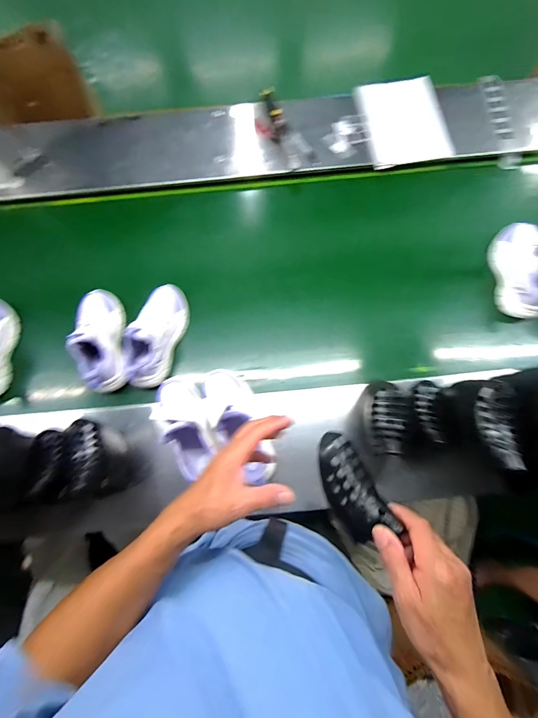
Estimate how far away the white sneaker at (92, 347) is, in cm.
65.8
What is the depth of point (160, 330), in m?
0.619
